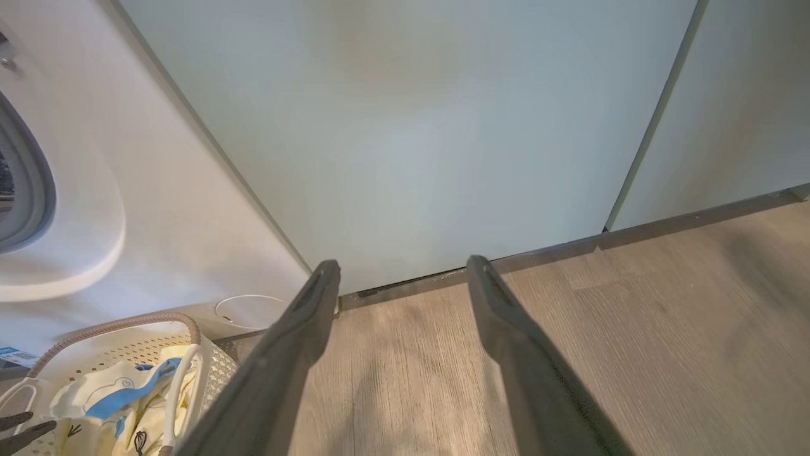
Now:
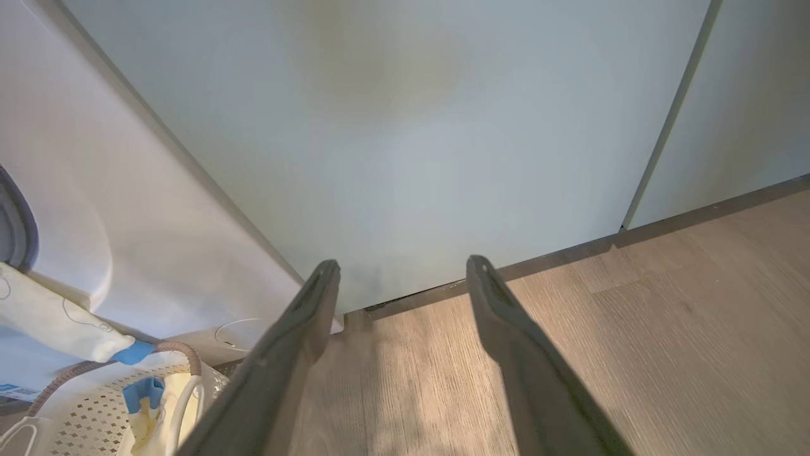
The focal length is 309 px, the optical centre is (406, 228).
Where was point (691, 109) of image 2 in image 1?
[671, 120]
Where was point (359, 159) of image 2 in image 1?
[363, 146]
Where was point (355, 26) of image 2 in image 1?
[368, 26]
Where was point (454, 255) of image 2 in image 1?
[445, 245]
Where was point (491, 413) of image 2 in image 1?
[472, 395]
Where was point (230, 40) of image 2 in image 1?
[256, 31]
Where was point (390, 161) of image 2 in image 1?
[392, 151]
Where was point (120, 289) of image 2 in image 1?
[130, 256]
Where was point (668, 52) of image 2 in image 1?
[650, 66]
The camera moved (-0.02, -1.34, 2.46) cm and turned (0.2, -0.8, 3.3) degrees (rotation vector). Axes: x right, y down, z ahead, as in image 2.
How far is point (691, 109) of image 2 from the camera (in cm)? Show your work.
Same point in image 1: (671, 120)
Lens distortion: too large to triangulate
Depth by eye: about 29.3 cm
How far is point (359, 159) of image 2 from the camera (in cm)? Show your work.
Same point in image 1: (363, 146)
Lens distortion: small
Corrected for the turn = (363, 146) rotated by (-0.2, 0.8, -3.3) degrees = (363, 150)
Parallax in y = 150 - 159 = -9 px, too small to triangulate
Depth by eye: about 25.8 cm
